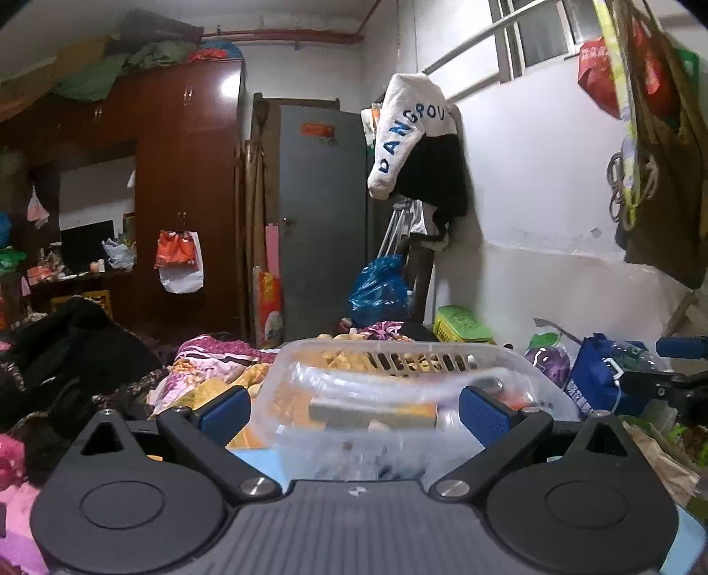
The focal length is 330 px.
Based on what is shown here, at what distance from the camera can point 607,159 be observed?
654 mm

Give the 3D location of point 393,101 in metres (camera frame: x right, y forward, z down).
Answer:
(0.153, 1.125, -0.860)

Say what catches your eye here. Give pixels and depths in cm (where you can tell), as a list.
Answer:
- crumpled blue plastic bag (381,288): 168.1 cm
- flat beige block (372,412)
- grey metal door (323,221): 262.7 cm

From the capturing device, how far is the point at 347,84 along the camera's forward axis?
2520mm

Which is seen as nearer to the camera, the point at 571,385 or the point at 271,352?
the point at 571,385

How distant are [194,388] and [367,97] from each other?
103.16 inches

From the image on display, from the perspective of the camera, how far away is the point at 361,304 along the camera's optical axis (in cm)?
161.0

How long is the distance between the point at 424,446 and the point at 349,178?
2.669m

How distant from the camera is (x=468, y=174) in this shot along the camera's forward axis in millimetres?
1313

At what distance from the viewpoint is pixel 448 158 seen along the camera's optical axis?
128.8 cm

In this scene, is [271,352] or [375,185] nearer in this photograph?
[375,185]

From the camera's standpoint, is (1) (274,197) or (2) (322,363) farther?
(1) (274,197)

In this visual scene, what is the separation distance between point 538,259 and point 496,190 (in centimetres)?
35.0

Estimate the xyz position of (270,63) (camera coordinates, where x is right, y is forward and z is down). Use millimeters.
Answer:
(-771, 2285, -2291)

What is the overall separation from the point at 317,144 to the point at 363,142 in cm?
39.3

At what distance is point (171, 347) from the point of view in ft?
4.311

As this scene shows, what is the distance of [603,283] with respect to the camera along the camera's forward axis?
74.5 cm

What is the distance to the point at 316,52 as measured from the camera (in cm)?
235.4
